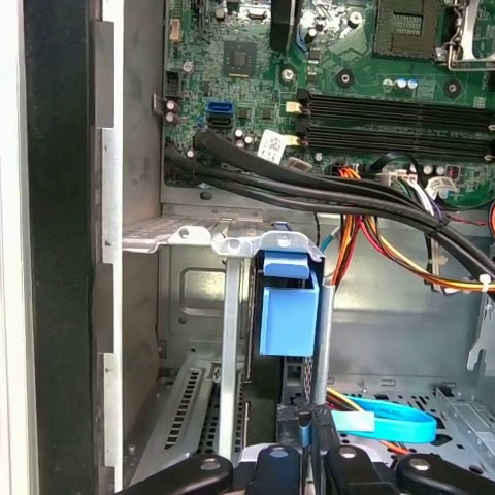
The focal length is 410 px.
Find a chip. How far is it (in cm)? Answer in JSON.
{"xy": [239, 64], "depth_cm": 26.9}
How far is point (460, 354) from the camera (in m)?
0.330
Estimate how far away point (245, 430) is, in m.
0.165
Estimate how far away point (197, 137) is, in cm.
24.5
